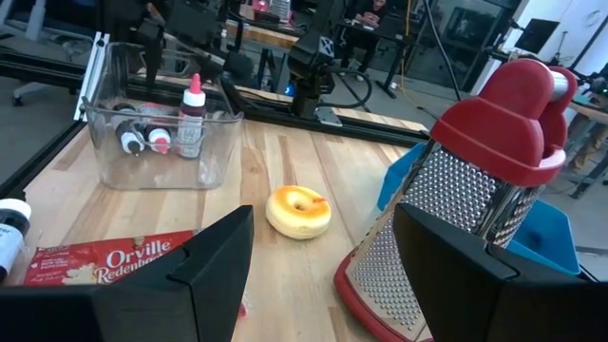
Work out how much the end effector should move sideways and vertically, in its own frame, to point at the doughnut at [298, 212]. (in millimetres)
Left 16 mm / down 126 mm.
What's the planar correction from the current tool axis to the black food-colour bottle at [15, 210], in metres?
Left 0.263 m / down 0.074 m.
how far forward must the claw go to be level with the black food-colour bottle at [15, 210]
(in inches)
5.6 in.
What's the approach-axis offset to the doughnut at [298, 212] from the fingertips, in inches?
9.3 in.
